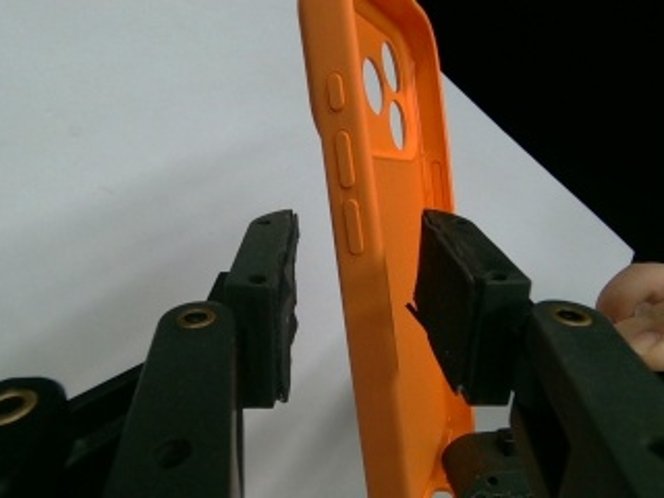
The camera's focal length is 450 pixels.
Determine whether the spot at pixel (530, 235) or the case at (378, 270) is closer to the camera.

The case at (378, 270).

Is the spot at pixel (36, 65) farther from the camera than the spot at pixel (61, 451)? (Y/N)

Y.

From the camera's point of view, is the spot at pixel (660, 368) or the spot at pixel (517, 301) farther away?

The spot at pixel (660, 368).

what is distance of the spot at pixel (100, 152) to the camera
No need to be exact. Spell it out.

Two hundred fifty-nine millimetres.

